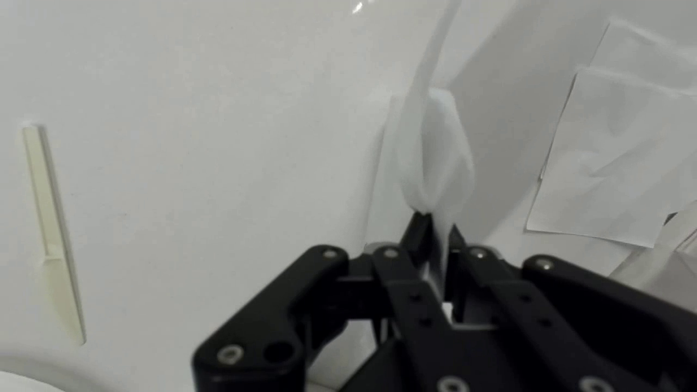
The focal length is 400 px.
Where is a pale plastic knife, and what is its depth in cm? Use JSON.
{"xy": [52, 234], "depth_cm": 24.8}
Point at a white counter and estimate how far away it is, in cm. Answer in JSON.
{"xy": [218, 164], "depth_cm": 25.5}
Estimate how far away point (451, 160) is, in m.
0.16
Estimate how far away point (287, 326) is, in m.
0.09
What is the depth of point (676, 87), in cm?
30.2
